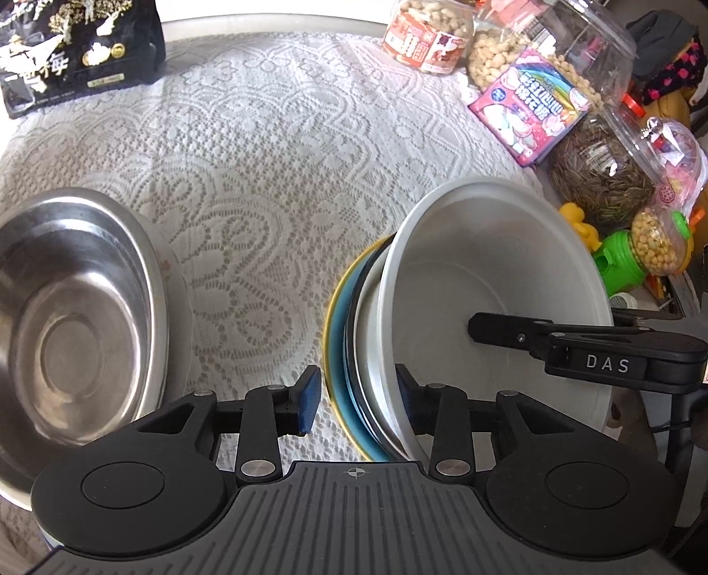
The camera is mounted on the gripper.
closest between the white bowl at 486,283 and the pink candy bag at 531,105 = The white bowl
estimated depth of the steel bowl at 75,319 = 6 inches
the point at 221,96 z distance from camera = 11 inches
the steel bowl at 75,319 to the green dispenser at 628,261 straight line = 20 inches
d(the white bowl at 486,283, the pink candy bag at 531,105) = 12 inches
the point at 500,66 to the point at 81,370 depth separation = 8 inches
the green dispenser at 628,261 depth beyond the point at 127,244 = 6 inches
